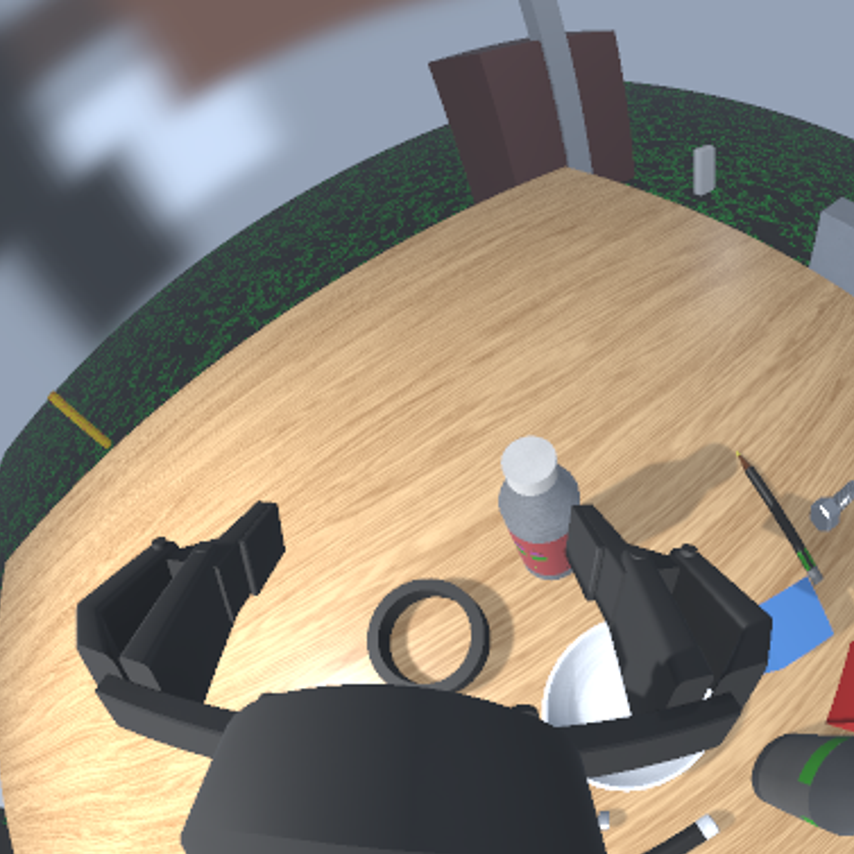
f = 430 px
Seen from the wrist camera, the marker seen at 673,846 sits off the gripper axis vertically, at 239 millimeters down.
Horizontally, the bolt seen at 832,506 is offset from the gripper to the right.
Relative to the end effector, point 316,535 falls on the left.
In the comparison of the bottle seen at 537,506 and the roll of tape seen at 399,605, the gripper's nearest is the bottle.
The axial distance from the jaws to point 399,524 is 236 millimeters.
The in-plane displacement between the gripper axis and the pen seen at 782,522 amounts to 282 millimeters right and 78 millimeters down.
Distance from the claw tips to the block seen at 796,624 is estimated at 262 millimeters.
